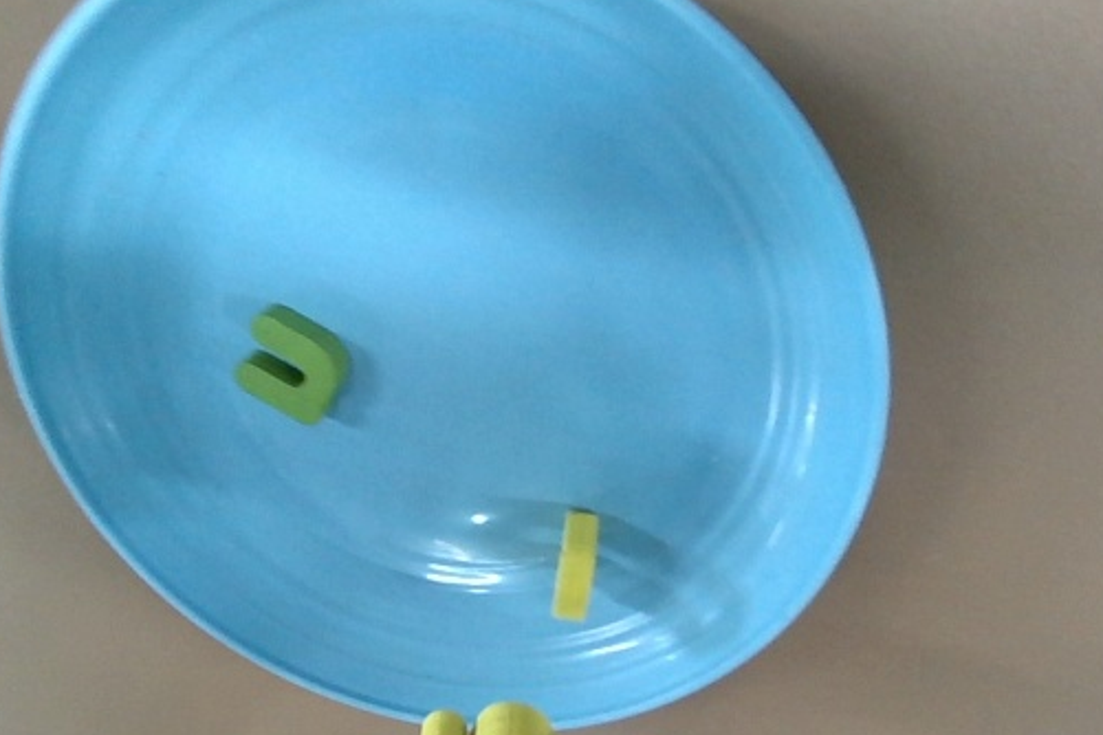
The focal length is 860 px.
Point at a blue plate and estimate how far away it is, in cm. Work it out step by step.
Location: (496, 157)
Endpoints: (3, 332), (883, 332)
Size in pixels = 883 - 3 = 880 px
Actual size ≈ 18.9 cm
Distance = focal length · actual size / size in pixels = 860 · 18.9 / 880 = 18.5 cm
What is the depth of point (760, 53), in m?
0.162
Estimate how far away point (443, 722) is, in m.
0.155
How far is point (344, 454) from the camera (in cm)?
22.1
